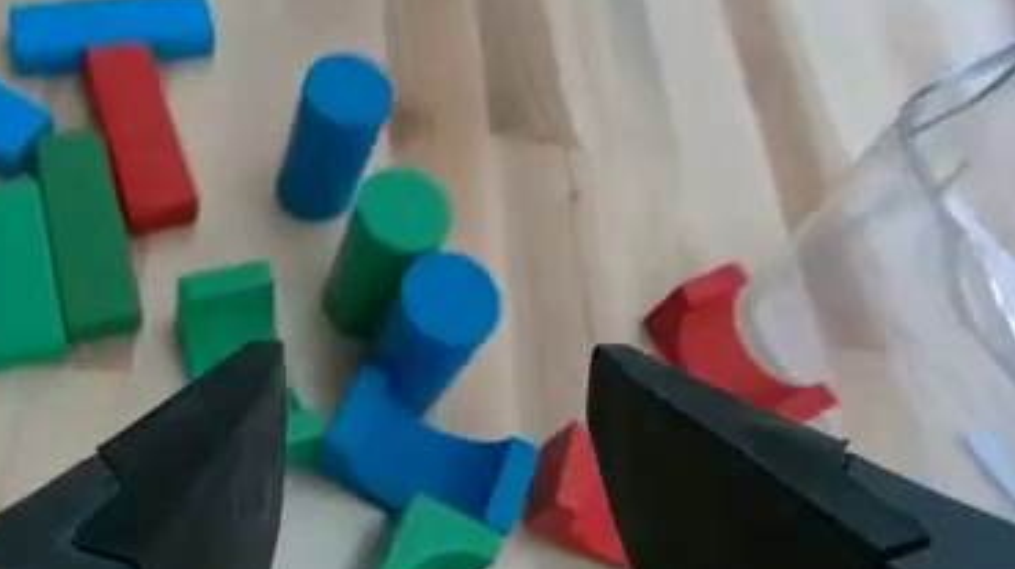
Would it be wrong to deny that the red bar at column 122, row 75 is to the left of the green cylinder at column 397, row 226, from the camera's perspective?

yes

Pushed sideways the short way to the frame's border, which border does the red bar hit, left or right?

left

